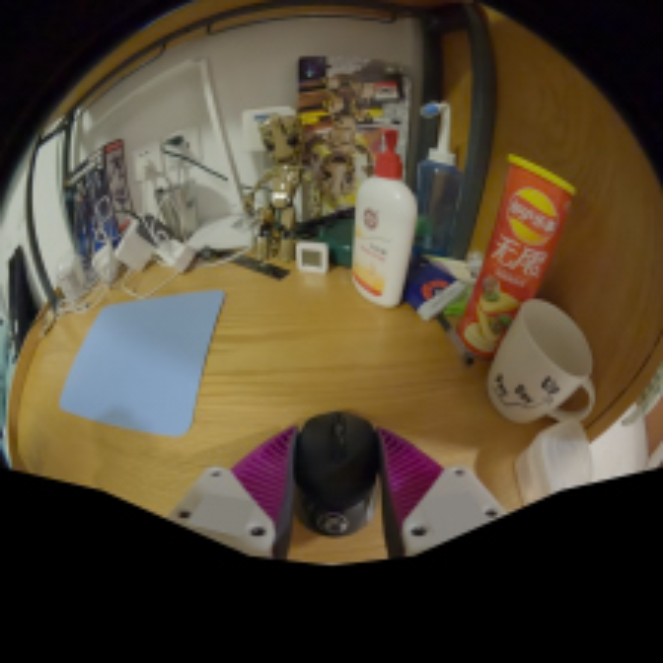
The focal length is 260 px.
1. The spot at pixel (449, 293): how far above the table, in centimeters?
2.7
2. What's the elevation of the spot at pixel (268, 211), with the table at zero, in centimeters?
7.0
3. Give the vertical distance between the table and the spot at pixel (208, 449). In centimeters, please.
0.0
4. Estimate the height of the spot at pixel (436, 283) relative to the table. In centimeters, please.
2.8
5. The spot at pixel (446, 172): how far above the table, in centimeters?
15.2
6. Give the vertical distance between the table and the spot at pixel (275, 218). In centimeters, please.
5.8
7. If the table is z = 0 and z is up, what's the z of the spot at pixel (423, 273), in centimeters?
2.8
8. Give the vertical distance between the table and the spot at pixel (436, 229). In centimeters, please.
5.7
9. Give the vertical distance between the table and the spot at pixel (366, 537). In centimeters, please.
0.0
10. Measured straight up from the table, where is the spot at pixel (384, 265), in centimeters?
6.0
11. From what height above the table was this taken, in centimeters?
20.3
